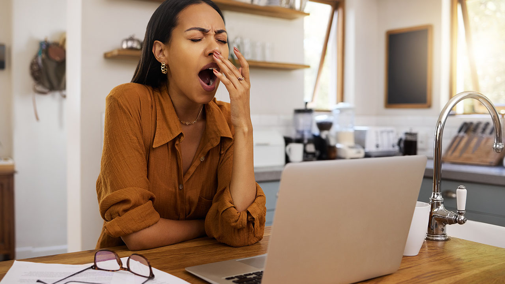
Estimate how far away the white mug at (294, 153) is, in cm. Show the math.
Edge pixels: (294, 142), (294, 162)
Real size parallel to the image plane ≈ 14.3 cm
Size in the image = 162 - 142 = 20 px
Focal length ≈ 460 px
Depth = focal length · real size / size in the image = 460 · 14.3 / 20 = 328.9 cm
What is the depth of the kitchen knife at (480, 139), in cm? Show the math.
Edge pixels: (488, 122), (473, 152)
Real size parallel to the image plane ≈ 24.6 cm
Size in the image = √((488 - 473)² + (152 - 122)²) = 34 px
Depth = focal length · real size / size in the image = 460 · 24.6 / 34 = 332.8 cm
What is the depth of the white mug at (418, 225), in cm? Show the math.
Edge pixels: (425, 202), (411, 256)
Real size parallel to the image plane ≈ 13.3 cm
Size in the image = √((425 - 411)² + (256 - 202)²) = 56 px
Depth = focal length · real size / size in the image = 460 · 13.3 / 56 = 109.2 cm
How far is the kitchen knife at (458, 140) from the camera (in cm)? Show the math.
Edge pixels: (471, 122), (450, 154)
Real size parallel to the image plane ≈ 29.7 cm
Size in the image = √((471 - 450)² + (154 - 122)²) = 38 px
Depth = focal length · real size / size in the image = 460 · 29.7 / 38 = 359.5 cm
